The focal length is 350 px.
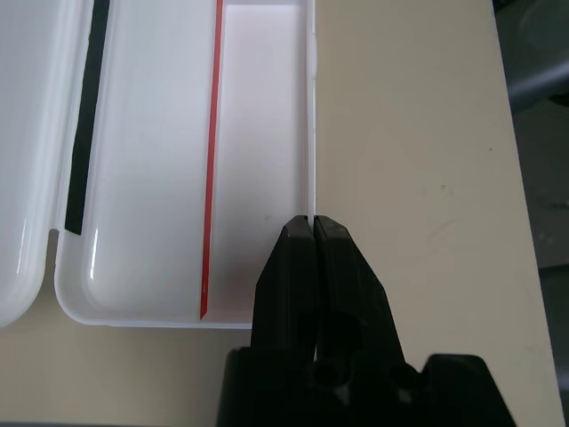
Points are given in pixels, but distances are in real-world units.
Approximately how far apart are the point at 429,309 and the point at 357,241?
33 mm

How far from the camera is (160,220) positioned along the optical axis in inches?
4.90

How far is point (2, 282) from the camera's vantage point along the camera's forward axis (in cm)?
9.9

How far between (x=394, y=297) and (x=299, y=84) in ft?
0.301

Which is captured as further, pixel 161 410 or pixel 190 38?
pixel 190 38

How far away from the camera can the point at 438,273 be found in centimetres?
12.2

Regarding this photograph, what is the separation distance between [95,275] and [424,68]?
148 mm

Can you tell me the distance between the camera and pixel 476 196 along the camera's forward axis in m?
0.128

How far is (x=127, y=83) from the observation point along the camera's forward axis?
0.144 m

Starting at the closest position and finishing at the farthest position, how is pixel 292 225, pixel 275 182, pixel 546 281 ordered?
1. pixel 292 225
2. pixel 275 182
3. pixel 546 281

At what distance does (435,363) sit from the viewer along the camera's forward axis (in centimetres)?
6.3

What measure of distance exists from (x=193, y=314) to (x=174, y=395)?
0.029 m

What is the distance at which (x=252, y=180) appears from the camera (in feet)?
0.426

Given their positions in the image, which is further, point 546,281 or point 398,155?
point 546,281

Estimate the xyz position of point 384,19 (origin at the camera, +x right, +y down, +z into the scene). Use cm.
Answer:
(4.3, -8.4, 14.9)

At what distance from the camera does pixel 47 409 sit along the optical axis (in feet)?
0.402

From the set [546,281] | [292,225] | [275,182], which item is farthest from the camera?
[546,281]

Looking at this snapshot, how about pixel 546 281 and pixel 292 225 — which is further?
pixel 546 281

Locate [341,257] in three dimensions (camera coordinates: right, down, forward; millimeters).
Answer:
(15, 11, 91)

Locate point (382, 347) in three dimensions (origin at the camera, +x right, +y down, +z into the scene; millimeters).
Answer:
(19, 26, 68)

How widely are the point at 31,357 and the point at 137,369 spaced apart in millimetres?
41

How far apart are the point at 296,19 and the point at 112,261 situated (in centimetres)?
12.3

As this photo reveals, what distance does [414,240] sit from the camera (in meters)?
0.126
